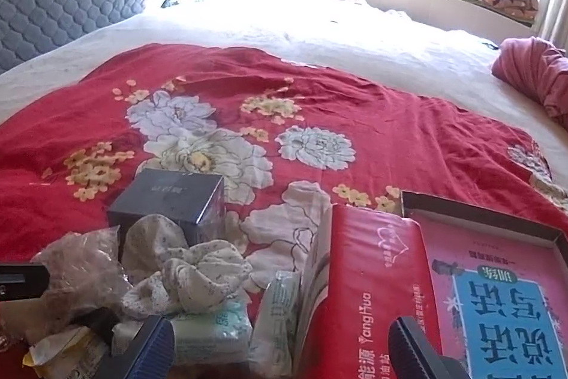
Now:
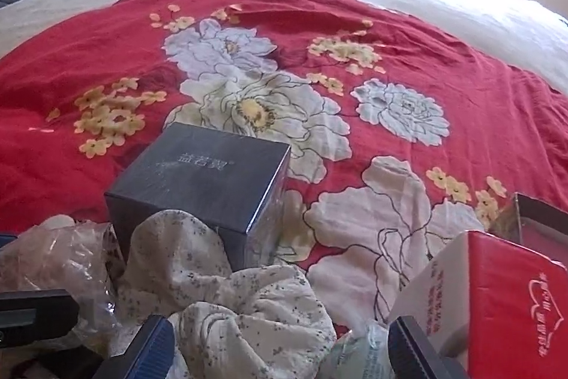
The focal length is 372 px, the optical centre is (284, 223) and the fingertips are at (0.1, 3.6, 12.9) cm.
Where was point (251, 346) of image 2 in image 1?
[202, 274]
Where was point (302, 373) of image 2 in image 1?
[233, 284]
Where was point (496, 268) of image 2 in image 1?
[352, 222]
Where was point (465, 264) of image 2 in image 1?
[329, 221]
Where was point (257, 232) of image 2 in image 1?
[204, 226]
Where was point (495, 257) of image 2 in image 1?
[352, 217]
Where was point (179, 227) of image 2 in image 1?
[156, 223]
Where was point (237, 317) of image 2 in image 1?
[195, 266]
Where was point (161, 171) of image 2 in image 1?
[139, 197]
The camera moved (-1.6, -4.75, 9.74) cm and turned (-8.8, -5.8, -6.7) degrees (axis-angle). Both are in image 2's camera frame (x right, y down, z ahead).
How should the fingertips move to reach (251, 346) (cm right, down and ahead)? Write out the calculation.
In image 1: (202, 274)
Lens distortion: small
Without the rotation = (202, 274) rotated by (8.8, 5.8, 6.7) degrees = (239, 209)
Parallax in y = 209 - 346 = -137 px
Pixels from centre = 209 - 223 = -14 px
Depth = (focal length · move down - pixels from centre · move ahead) / parallax = (372 · (-4.75) - (-14) · 9.74) / (-137) = (-1767 - (-136.36)) / (-137) = -1630.64 / (-137) = 11.9 cm
Right of the camera ≈ -1.1 cm
Down from the camera ≈ 4.1 cm
Offset = (right, down, depth) - fingertips = (-1.1, 4.1, 11.9) - (0.1, 3.6, 12.9) = (-1.2, 0.5, -1.0) cm
Would the fingertips close on that exact spot? yes
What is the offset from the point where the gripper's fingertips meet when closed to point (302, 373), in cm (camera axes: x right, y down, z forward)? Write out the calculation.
In image 1: (233, 284)
Lens distortion: small
Without the rotation = (233, 284) rotated by (8.8, 5.8, 6.7) degrees = (268, 222)
Parallax in y = 222 - 373 = -151 px
Pixels from centre = 222 - 223 = -1 px
Depth = (focal length · move down - pixels from centre · move ahead) / parallax = (372 · (-4.75) - (-1) · 9.74) / (-151) = (-1767 - (-9.74)) / (-151) = -1757.26 / (-151) = 11.6 cm
Right of the camera ≈ 0.6 cm
Down from the camera ≈ 5.0 cm
Offset = (right, down, depth) - fingertips = (0.6, 5.0, 11.6) - (0.1, 3.6, 12.9) = (0.5, 1.4, -1.3) cm
Would the fingertips close on that exact spot? maybe
